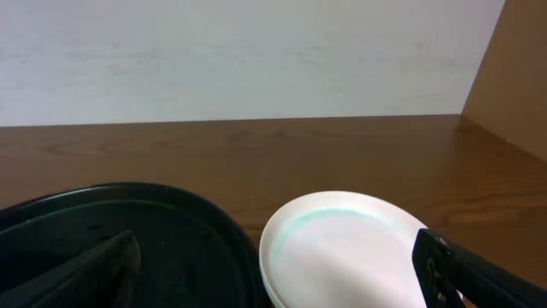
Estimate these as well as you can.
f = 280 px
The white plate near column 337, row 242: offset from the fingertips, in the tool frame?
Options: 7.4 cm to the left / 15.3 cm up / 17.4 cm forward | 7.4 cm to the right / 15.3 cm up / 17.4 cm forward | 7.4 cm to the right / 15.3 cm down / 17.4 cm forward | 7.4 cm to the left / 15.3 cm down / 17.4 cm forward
7.4 cm to the right / 15.3 cm down / 17.4 cm forward
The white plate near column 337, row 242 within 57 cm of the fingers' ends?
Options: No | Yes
Yes
